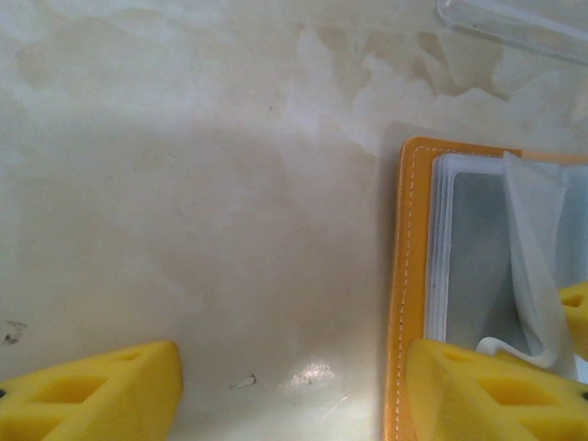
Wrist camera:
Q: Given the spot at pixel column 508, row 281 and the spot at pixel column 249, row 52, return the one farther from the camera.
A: spot at pixel column 508, row 281
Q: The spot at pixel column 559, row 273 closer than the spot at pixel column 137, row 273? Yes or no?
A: no
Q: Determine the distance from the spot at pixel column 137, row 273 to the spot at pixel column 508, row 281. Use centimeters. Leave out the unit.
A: 12
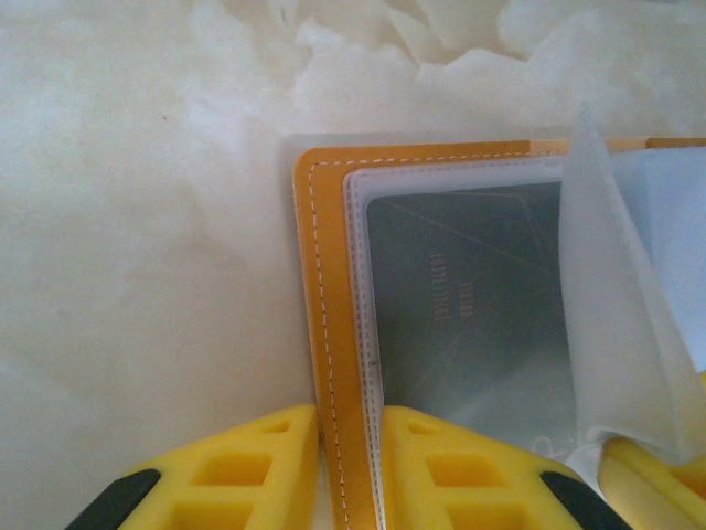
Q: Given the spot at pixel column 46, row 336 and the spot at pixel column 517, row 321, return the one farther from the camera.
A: spot at pixel column 517, row 321
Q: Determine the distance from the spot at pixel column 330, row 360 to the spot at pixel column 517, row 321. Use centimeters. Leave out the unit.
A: 5
